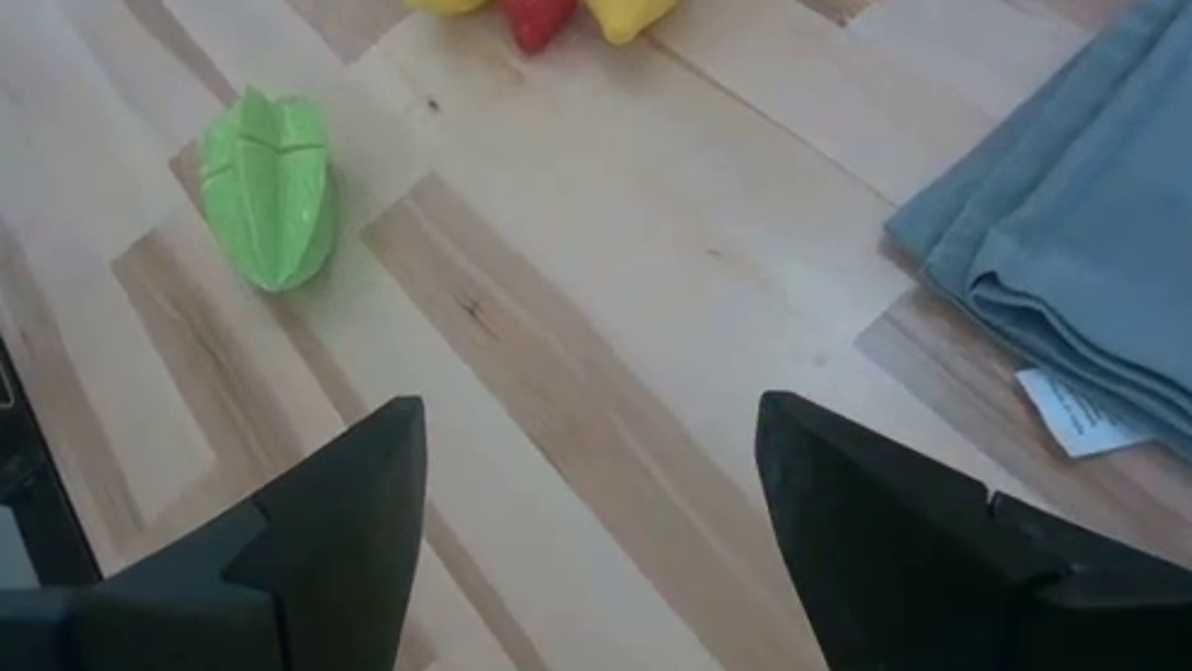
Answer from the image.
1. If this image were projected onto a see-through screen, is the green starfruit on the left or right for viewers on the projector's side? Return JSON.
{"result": "left"}
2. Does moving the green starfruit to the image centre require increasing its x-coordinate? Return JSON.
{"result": "yes"}
